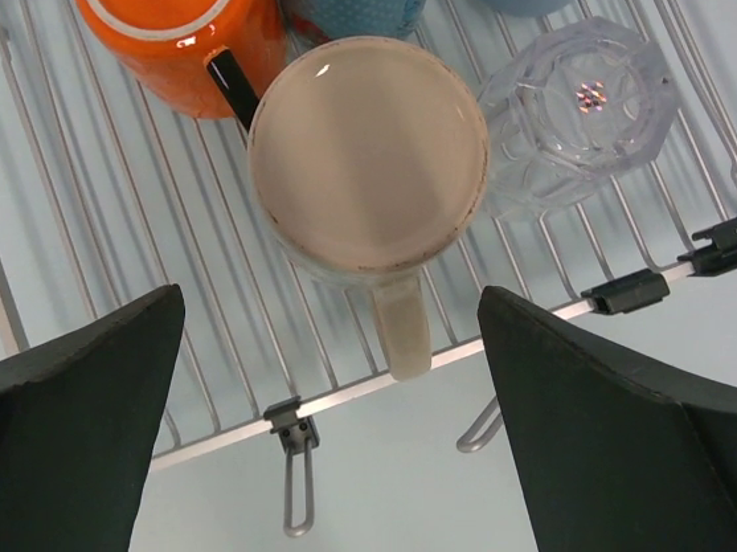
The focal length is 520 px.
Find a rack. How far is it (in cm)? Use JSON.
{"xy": [97, 195], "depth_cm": 34.2}
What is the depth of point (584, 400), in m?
0.09
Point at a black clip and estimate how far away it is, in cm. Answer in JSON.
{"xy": [729, 250], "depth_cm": 24.9}
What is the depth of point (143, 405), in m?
0.12
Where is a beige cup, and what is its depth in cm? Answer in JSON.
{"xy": [371, 148], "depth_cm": 15.3}
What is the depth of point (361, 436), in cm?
32.8
